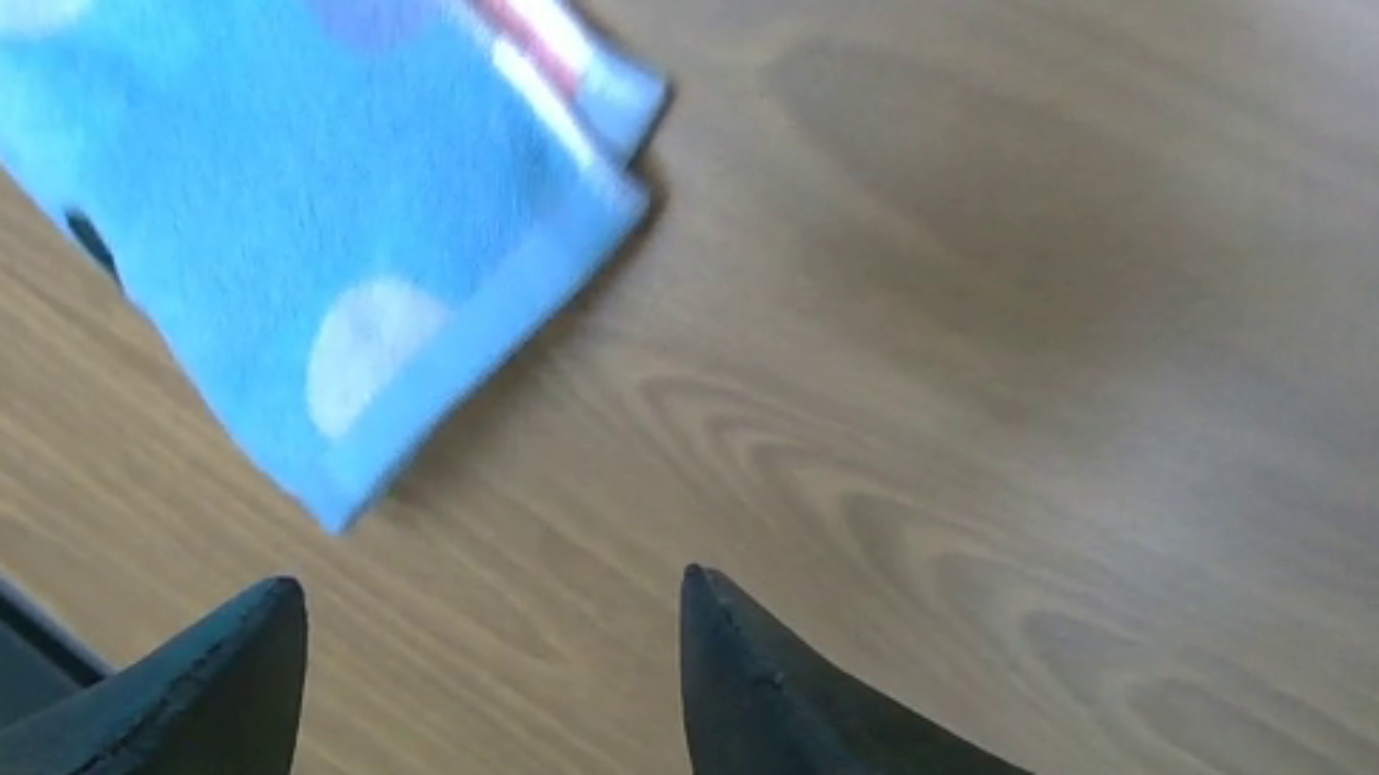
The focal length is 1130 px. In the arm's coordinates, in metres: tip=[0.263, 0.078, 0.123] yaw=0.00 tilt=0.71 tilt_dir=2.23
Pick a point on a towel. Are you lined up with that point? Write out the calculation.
Towel: at (337, 138)
Spot straight below the gripper: (726, 405)
Gap right in the picture ≈ -0.084 m
Gap up in the picture ≈ 0.052 m
Picture right, in the arm's axes = (cos(yaw), sin(yaw)) = (cos(0.00), sin(0.00)) = (1.000, 0.000)
Picture up, in the arm's axes = (-sin(yaw), cos(yaw)) = (0.000, 1.000)
Move = gap right · picture right + gap up · picture up = -0.084 · (1.000, 0.000) + 0.052 · (0.000, 1.000) = (-0.084, 0.052) m
Target = tip + move = (0.263, 0.078) + (-0.084, 0.052) = (0.179, 0.130) m
Length of the move = √((-0.084)² + 0.052²) = 0.099 m
Lined up (within 0.02 m)? 0.099 ≥ 0.02, so no
